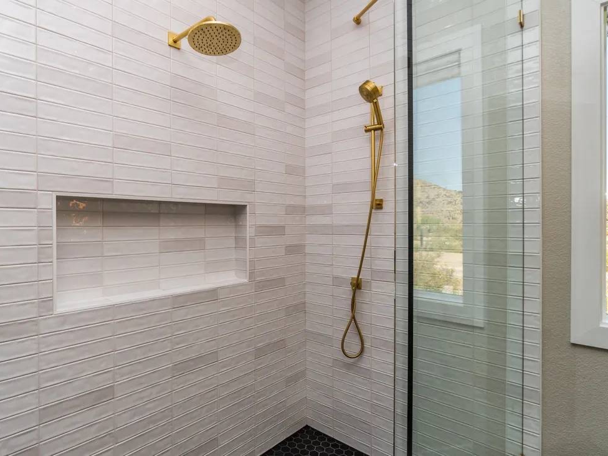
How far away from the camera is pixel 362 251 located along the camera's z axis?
1.72 metres

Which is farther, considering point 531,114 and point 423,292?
point 531,114

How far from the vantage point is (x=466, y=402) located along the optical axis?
1046 millimetres

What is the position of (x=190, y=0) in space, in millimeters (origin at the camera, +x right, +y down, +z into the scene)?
(-502, -997, 1399)

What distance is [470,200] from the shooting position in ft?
3.44

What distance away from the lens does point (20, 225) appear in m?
0.95

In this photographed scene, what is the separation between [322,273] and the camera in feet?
6.36

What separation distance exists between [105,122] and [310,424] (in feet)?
6.36

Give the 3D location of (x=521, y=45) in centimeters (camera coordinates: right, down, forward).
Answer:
(81, -69, 128)

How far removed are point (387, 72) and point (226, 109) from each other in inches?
33.1

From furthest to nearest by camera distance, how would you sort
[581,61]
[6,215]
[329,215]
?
[329,215], [581,61], [6,215]

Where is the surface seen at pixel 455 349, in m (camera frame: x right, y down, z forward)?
(0.45, 0.37, 1.02)

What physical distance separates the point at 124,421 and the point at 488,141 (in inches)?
64.1

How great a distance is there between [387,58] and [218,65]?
851 millimetres

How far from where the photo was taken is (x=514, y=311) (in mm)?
1258

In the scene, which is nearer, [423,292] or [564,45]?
[423,292]

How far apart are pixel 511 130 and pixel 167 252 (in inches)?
57.4

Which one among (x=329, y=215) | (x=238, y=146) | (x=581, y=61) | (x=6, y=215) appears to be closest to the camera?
(x=6, y=215)

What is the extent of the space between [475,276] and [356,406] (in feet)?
3.70

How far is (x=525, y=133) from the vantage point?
4.28ft

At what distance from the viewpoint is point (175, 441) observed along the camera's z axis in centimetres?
133

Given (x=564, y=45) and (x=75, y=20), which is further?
(x=564, y=45)

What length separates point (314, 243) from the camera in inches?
77.6
